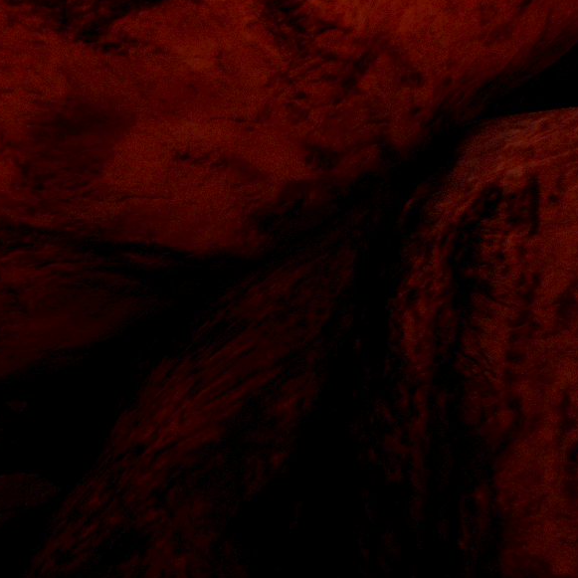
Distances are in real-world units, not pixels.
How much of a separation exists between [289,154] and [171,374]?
6.58 ft

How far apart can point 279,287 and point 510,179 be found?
1.83 m

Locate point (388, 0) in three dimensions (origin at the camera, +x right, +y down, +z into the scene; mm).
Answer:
(595, -1727, 1844)

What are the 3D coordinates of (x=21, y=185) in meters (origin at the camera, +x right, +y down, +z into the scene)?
(-1.62, -0.63, 1.91)

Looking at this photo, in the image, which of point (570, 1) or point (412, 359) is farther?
point (570, 1)

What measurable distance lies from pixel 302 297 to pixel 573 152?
2064 mm

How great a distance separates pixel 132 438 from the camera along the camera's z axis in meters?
2.45

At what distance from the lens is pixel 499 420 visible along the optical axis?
1220 millimetres

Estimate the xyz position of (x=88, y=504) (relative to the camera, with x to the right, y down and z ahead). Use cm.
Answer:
(-141, 151, 229)

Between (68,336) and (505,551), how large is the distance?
140 inches

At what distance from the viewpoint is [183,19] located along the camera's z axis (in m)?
1.62

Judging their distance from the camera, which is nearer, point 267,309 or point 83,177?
point 83,177

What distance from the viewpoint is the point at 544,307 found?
1.39 m

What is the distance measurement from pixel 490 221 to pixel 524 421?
1.12 m

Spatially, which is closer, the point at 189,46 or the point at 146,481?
the point at 189,46

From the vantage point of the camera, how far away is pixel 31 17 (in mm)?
1430

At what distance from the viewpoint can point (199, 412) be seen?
221 centimetres

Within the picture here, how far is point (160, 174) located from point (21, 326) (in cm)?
202

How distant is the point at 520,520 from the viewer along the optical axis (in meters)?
1.03

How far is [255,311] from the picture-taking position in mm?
2614

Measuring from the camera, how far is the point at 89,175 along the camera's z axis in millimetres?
2077

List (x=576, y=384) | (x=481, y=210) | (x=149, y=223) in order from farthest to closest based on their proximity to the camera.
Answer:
(x=149, y=223) → (x=481, y=210) → (x=576, y=384)

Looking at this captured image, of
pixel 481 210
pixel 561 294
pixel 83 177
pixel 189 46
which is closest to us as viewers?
pixel 561 294
